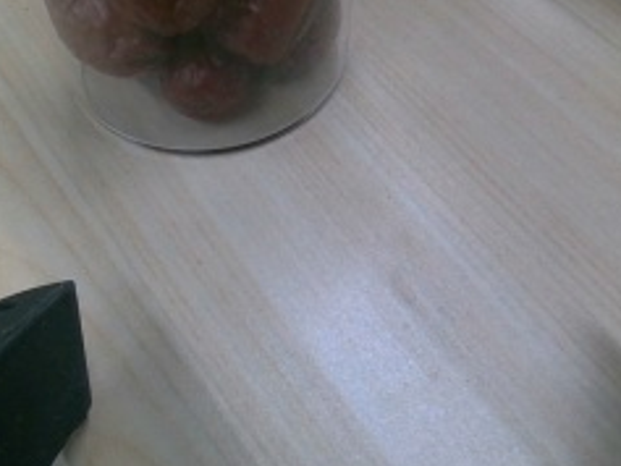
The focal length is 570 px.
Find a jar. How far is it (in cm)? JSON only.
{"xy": [203, 35], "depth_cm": 10.0}
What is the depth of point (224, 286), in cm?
10.6
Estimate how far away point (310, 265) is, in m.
0.108
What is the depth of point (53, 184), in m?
0.117
